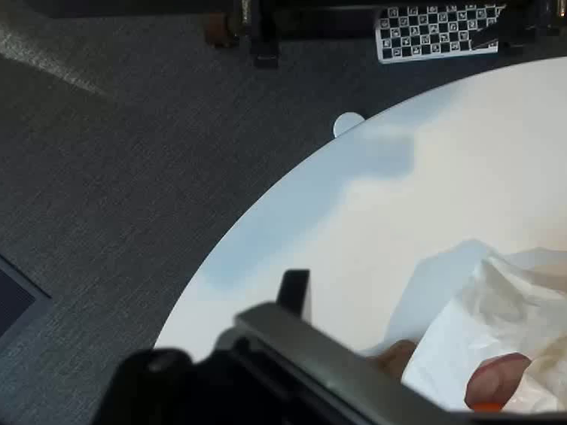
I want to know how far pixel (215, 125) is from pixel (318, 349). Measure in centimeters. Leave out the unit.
139.6
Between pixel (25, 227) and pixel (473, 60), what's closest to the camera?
pixel (473, 60)
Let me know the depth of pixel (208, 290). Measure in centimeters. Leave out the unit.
57.1
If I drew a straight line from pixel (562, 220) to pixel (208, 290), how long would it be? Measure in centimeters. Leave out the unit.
36.0
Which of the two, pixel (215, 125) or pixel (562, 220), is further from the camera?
pixel (215, 125)
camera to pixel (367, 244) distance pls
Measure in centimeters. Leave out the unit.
54.2
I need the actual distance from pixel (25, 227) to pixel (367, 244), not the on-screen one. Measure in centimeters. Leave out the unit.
129.0
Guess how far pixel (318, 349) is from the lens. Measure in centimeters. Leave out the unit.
9.8
